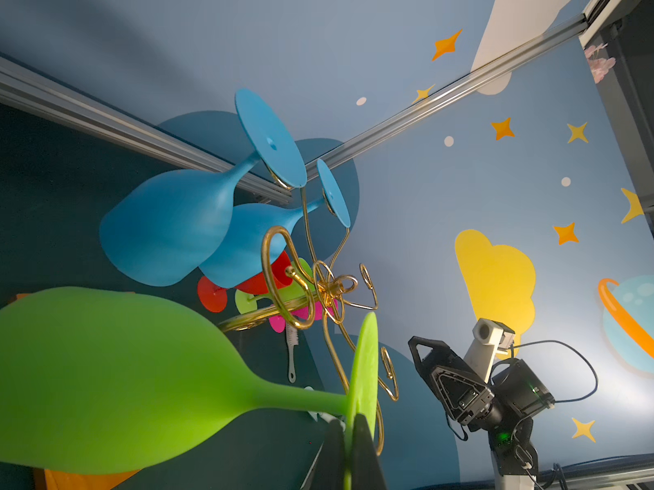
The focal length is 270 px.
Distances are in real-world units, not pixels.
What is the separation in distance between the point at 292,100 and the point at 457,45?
34.7cm

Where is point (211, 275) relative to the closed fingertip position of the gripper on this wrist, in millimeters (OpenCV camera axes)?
(-133, -24, 222)

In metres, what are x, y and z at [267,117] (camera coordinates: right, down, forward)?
(-0.044, -0.089, 0.219)

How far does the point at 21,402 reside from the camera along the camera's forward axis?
0.282 ft

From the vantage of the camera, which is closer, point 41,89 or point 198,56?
point 41,89

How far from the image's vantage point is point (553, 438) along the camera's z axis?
0.688m

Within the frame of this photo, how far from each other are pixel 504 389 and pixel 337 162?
2.196 ft

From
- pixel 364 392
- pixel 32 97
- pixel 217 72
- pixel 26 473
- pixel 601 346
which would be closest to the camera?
pixel 364 392

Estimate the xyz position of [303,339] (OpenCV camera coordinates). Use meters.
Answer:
(-0.067, 0.270, 0.822)

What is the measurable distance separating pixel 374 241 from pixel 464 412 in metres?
0.523

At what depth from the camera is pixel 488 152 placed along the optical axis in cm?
72.3

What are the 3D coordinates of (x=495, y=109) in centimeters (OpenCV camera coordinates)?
(44.2, -32.8, 71.5)

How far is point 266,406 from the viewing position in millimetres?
95

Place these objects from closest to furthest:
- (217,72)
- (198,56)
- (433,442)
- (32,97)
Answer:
(32,97)
(198,56)
(217,72)
(433,442)

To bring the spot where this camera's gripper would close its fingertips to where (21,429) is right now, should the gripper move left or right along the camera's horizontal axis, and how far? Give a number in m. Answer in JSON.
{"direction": "left", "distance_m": 0.099}

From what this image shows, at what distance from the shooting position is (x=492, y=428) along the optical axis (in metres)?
0.420

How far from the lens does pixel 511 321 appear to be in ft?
2.344

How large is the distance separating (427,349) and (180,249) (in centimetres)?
38.1

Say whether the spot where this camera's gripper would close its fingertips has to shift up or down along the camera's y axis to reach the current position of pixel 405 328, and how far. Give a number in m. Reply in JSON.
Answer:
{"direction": "down", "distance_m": 0.182}

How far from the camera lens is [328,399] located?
90 mm

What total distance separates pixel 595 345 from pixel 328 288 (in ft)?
2.761

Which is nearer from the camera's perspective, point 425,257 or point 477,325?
point 477,325

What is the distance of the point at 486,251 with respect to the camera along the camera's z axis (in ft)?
2.397

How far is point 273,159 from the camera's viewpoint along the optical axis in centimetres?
20.4

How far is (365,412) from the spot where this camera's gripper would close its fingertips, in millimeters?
15

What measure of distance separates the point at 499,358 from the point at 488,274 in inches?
14.03
